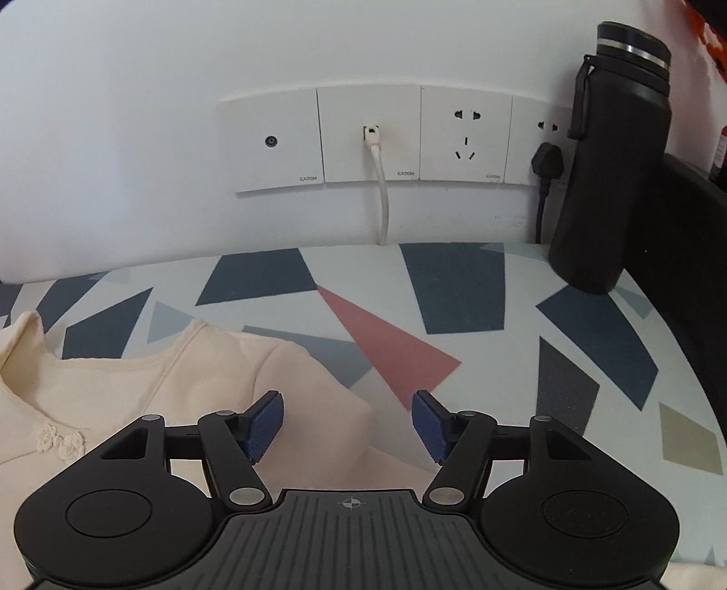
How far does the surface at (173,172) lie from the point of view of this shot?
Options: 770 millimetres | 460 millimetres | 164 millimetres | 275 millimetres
275 millimetres
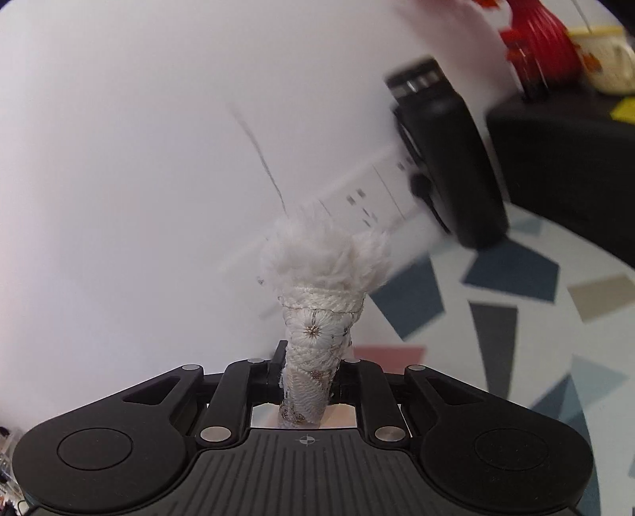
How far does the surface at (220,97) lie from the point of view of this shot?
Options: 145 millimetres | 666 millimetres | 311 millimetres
311 millimetres
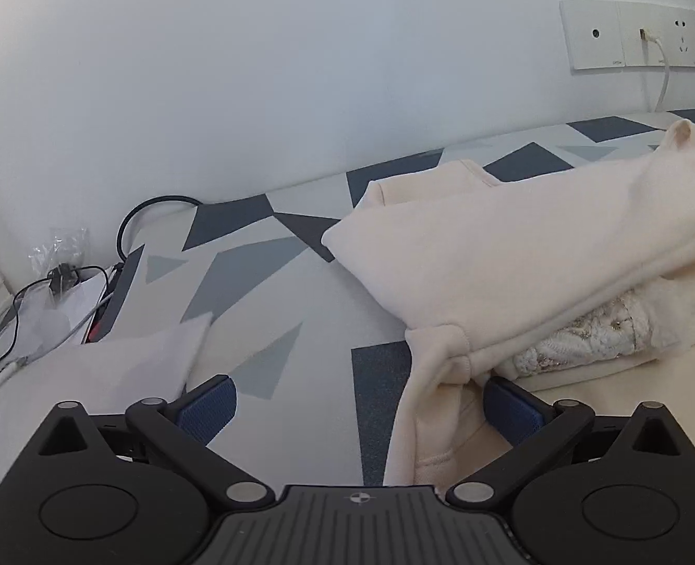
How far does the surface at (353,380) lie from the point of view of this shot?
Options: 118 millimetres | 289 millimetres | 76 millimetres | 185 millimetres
185 millimetres
